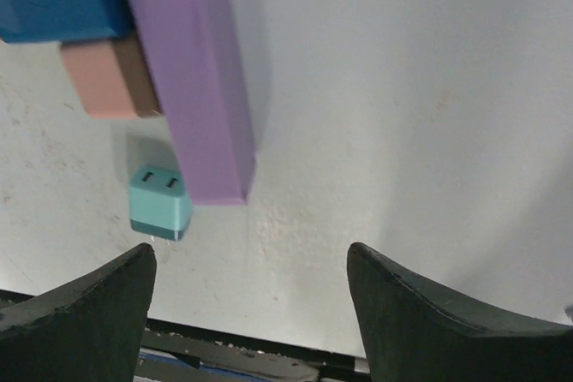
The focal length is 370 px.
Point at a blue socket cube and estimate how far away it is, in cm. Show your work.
Pixel: (161, 205)
Opposite edges: (151, 235), (168, 169)
Span in the image = sqrt((168 - 151)**2 + (235 - 169)**2) = 68 px
Actual span ~ 5.0 cm
Distance from the camera = focal length * actual span / span in the image = 370 * 5.0 / 68 = 27.2 cm
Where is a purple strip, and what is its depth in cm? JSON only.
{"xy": [186, 29], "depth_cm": 15.2}
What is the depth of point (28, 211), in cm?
32.9
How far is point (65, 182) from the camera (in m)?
0.296
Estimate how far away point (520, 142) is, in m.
0.204
